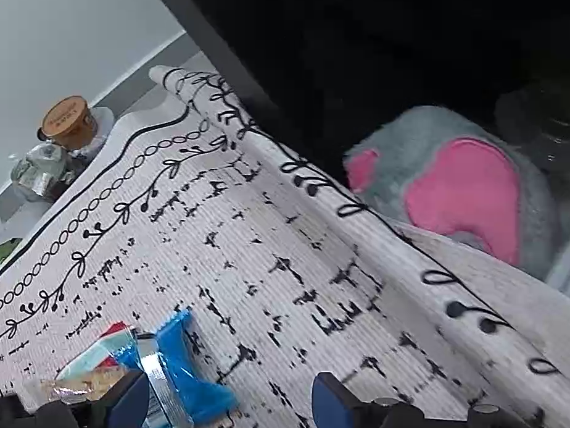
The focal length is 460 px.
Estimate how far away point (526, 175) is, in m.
0.152
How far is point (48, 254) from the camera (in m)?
0.314
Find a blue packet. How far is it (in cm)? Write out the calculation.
Position in the image: (182, 403)
Opposite edges: (148, 336), (195, 425)
Size in the image = sqrt((195 - 148)**2 + (425 - 336)**2) = 101 px
Actual size ~ 4.6 cm
Depth = focal length * actual size / size in the image = 460 * 4.6 / 101 = 21.0 cm
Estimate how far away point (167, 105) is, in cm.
35.4
